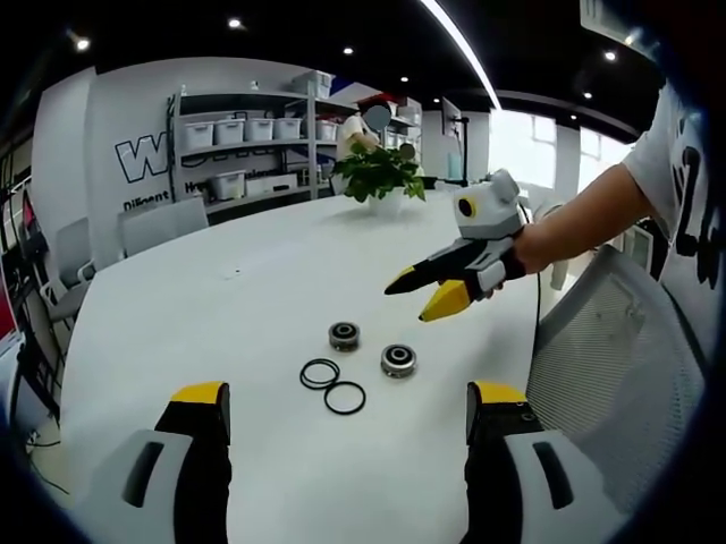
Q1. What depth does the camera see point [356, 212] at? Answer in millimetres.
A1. 1015 millimetres

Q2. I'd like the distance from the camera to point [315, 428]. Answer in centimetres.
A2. 20.0 centimetres

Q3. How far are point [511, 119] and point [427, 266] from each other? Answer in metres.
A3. 6.072 metres

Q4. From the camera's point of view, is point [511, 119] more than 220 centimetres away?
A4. Yes

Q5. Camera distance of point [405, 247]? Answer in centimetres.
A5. 63.3 centimetres

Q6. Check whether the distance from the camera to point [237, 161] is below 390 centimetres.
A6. Yes

